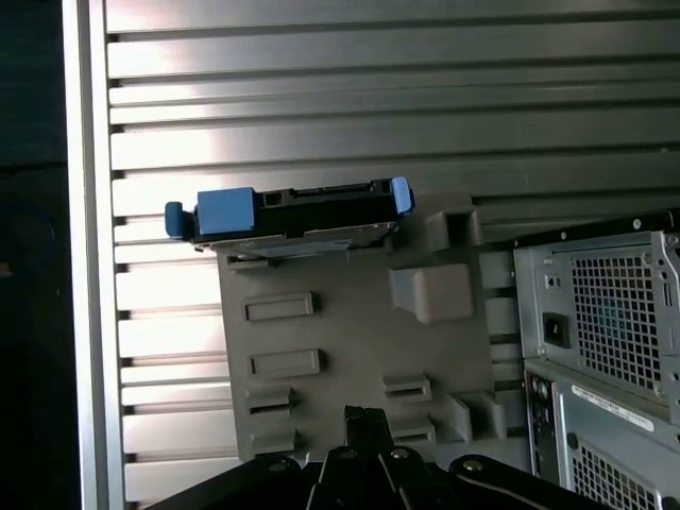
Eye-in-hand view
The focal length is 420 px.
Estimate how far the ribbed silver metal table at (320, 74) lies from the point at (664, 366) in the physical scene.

Looks like 31.6cm.

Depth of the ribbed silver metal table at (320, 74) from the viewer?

It's 36.0cm away.

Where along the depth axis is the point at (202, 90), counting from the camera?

35.8cm.

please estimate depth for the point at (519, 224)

About 36.0cm.

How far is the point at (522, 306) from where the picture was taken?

Its depth is about 34.7cm.

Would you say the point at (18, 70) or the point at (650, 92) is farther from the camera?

It would be the point at (18, 70).

